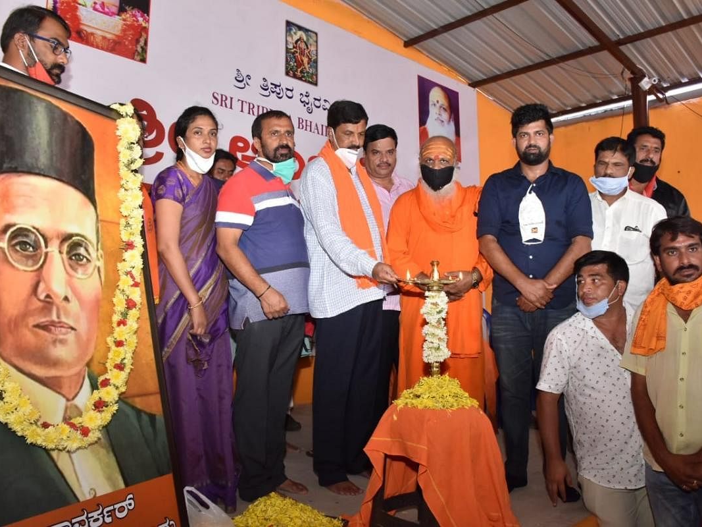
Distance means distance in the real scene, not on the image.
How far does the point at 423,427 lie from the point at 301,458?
66.7 inches

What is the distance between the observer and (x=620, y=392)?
2663 mm

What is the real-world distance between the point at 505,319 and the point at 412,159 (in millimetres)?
3915

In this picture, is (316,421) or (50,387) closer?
(50,387)

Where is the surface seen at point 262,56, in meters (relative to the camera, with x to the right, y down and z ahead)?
(-0.75, -1.76, 5.09)

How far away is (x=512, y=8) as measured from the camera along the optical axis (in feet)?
21.0

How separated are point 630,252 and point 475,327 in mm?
992

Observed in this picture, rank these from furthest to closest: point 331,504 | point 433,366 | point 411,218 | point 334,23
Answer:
point 334,23, point 411,218, point 331,504, point 433,366

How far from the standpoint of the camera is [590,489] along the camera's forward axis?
265cm

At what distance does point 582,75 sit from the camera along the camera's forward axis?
7751 mm

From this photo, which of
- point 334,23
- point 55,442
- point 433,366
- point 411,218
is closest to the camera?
point 55,442

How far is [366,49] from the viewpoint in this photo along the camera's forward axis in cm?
630

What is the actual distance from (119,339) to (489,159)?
7.09 m

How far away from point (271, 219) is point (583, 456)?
72.4 inches

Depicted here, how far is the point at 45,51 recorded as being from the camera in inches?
91.4

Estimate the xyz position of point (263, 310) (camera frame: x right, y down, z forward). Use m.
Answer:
(-0.43, 0.23, 2.90)

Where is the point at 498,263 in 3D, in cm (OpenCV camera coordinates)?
(76, 0, 311)

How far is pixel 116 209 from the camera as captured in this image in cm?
204

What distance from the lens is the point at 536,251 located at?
314cm

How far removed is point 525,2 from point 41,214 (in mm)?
5824

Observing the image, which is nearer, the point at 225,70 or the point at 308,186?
the point at 308,186

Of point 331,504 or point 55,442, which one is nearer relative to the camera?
point 55,442

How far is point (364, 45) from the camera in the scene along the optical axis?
6.29 metres
